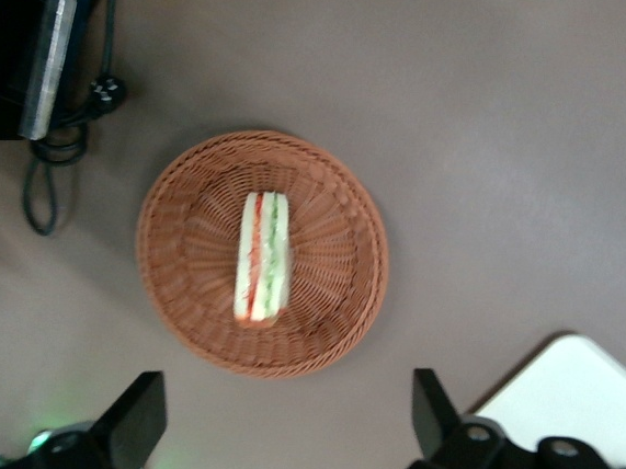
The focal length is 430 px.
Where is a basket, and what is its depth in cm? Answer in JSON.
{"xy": [192, 207], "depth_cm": 52.4}
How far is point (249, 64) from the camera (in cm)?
49.2
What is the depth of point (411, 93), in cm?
48.5
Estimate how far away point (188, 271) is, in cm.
54.4
